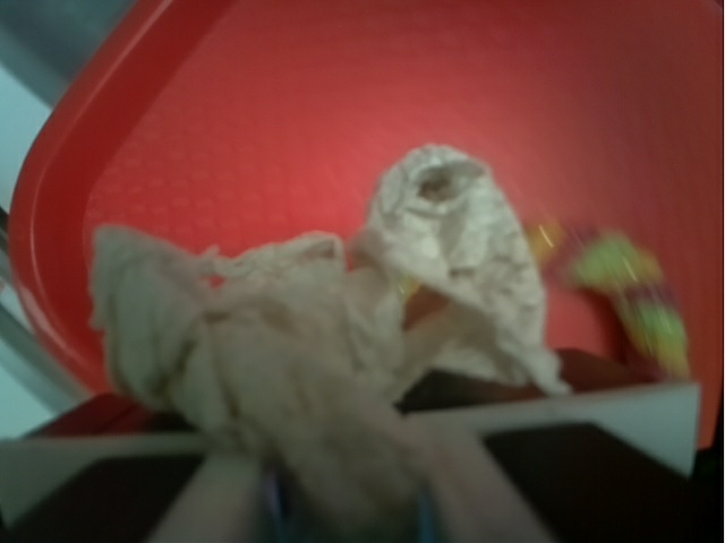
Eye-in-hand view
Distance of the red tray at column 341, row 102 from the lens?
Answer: roughly 11.9 cm
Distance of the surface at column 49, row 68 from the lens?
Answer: roughly 12.7 cm
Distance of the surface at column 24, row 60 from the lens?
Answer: roughly 12.8 cm
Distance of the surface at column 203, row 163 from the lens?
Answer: roughly 12.3 cm
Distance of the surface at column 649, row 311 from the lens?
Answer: roughly 11.3 cm
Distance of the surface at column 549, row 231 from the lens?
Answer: roughly 11.7 cm
